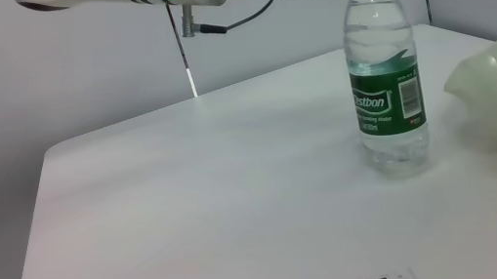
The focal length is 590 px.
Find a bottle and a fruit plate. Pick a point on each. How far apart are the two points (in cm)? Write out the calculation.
Bottle: pixel (379, 44), depth ≈ 48.3 cm
Fruit plate: pixel (491, 81), depth ≈ 58.1 cm
Offset in the image plane ≈ 12.5 cm
Depth offset = 58.1 − 48.3 = 9.8 cm
Distance = √(offset in the image plane² + depth offset²) = √(12.5² + 9.8²) = 15.9 cm
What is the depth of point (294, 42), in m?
0.925
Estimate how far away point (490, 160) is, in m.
0.505
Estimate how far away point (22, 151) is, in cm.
83.0
